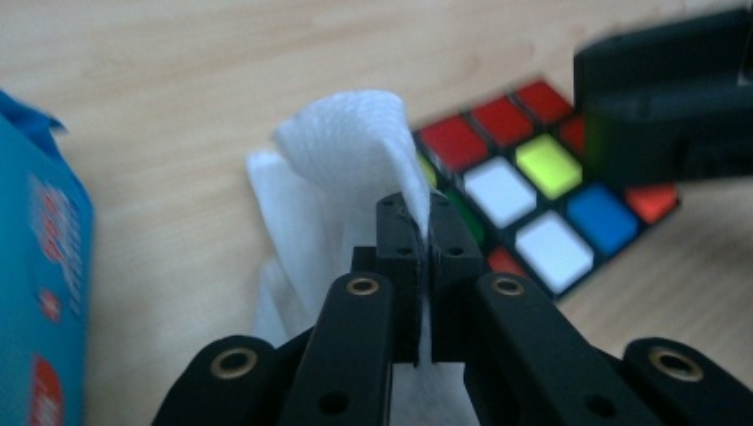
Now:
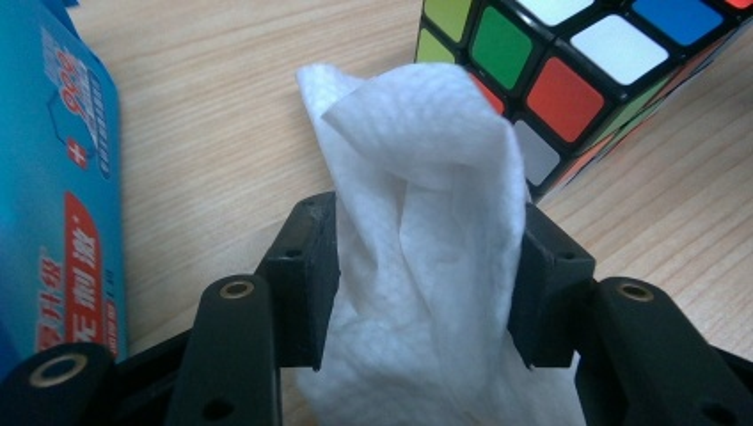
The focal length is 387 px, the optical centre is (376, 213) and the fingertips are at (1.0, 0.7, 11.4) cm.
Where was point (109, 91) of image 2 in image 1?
[86, 214]
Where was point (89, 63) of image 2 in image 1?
[69, 188]
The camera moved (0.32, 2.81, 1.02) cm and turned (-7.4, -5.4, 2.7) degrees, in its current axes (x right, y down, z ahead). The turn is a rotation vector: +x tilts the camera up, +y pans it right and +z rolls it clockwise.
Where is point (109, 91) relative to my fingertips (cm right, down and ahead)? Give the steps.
Same point in image 1: (86, 214)
Lens distortion: small
With the camera's turn undone = (86, 214) rotated by (7.4, 5.4, -2.7) degrees = (137, 177)
Shift in y = 177 - 91 = 86 px
Pixels from centre = 177 - 213 = -36 px
Depth = (focal length * move down - pixels from centre * move ahead) / shift = (387 * 2.81 - (-36) * 1.02) / 86 = (1087.47 - (-36.72)) / 86 = 1124.19 / 86 = 13.1 cm
Right of the camera ~ -9.2 cm
Down from the camera ~ -4.2 cm
Offset = (right, down, depth) - fingertips = (-9.2, -4.2, 13.1) - (1.0, 0.7, 11.4) = (-10.2, -4.9, 1.7) cm
Between the fingers? no
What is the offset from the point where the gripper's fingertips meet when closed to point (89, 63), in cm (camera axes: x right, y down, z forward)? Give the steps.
Same point in image 1: (69, 188)
Lens distortion: small
With the camera's turn undone = (69, 188) rotated by (7.4, 5.4, -2.7) degrees = (119, 153)
Shift in y = 153 - 63 = 90 px
Pixels from centre = 153 - 213 = -60 px
Depth = (focal length * move down - pixels from centre * move ahead) / shift = (387 * 2.81 - (-60) * 1.02) / 90 = (1087.47 - (-61.2)) / 90 = 1148.67 / 90 = 12.8 cm
Right of the camera ~ -9.6 cm
Down from the camera ~ -5.1 cm
Offset = (right, down, depth) - fingertips = (-9.6, -5.1, 12.8) - (1.0, 0.7, 11.4) = (-10.6, -5.8, 1.4) cm
Between the fingers? no
